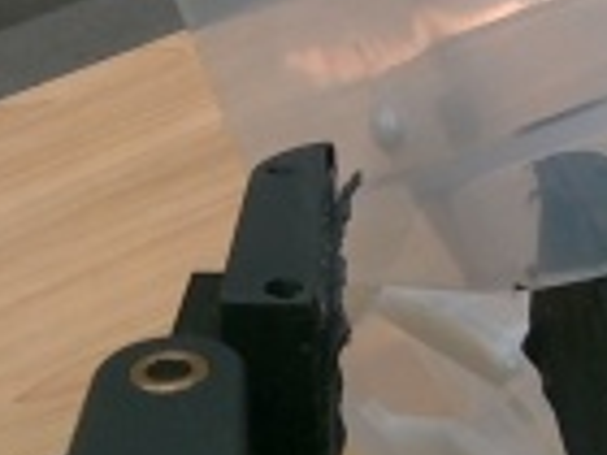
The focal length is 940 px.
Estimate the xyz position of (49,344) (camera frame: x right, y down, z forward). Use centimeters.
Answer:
(-9.6, 4.4, 36.5)

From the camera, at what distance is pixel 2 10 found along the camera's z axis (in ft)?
5.32

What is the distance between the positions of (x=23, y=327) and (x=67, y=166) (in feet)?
0.29

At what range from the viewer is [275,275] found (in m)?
0.08

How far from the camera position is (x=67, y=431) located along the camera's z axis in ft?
1.11

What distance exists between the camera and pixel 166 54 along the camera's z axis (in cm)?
48.0

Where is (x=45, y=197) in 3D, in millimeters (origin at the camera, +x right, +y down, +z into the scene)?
(-114, -14, 421)

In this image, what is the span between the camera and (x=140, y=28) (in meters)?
1.53

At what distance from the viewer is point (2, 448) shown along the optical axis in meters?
0.34

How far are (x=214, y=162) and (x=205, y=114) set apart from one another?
33 millimetres

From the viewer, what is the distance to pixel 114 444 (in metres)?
0.07

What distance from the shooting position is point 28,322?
1.227ft

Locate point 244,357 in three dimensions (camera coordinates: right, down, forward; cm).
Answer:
(-0.5, 1.1, 7.9)

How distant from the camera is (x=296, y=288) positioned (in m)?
0.08
